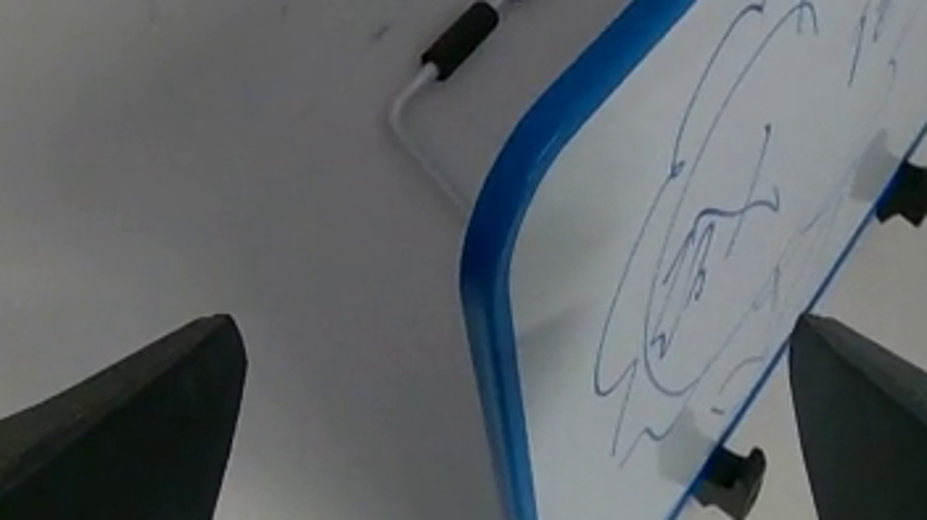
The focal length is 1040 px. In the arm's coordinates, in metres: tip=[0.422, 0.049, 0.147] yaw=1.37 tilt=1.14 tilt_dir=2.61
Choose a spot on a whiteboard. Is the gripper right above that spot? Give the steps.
Whiteboard: pixel (685, 191)
Going straight down, the gripper lands at: (512, 342)
Offset right in the picture ≈ 0.042 m
Offset up in the picture ≈ 0.027 m
Picture right, in the arm's axes = (cos(yaw), sin(yaw)) = (cos(1.37), sin(1.37)) = (0.199, 0.980)
Picture up, in the arm's axes = (-sin(yaw), cos(yaw)) = (-0.980, 0.199)
Move = offset right × picture right + offset up × picture up = 0.042 × (0.199, 0.980) + 0.027 × (-0.980, 0.199) = (-0.018, 0.047) m
Target = tip + move = (0.422, 0.049) + (-0.018, 0.047) = (0.404, 0.096) m
Distance to move = √((-0.018)² + 0.047²) = 0.050 m
Lined up (within 0.02 m)? 0.050 ≥ 0.02, so no
